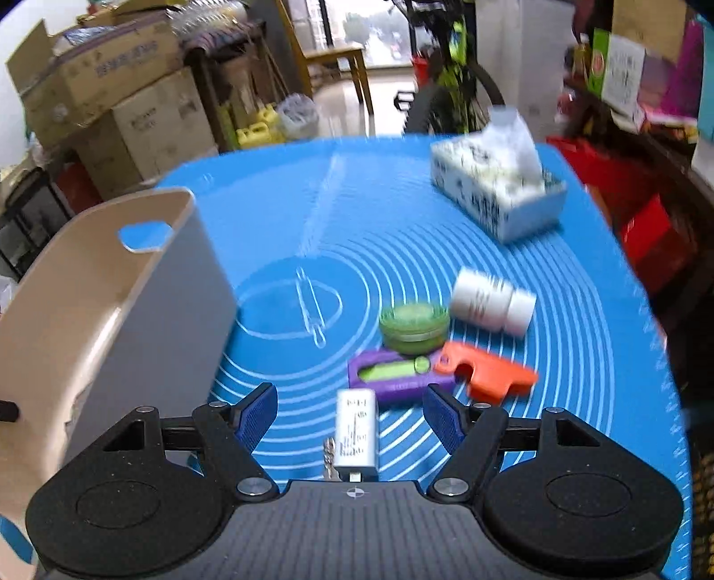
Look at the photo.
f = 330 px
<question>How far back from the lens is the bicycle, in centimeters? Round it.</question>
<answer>Looking through the camera, the bicycle is about 71 cm away.</answer>
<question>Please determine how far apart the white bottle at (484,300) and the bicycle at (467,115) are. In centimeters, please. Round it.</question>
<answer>The straight-line distance between the white bottle at (484,300) and the bicycle at (467,115) is 73 cm.</answer>
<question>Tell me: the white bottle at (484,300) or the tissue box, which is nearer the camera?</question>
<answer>Depth-wise, of the white bottle at (484,300) and the tissue box, the nearer is the white bottle.</answer>
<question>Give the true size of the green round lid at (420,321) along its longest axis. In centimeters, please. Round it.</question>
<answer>The span of the green round lid at (420,321) along its longest direction is 5 cm.</answer>
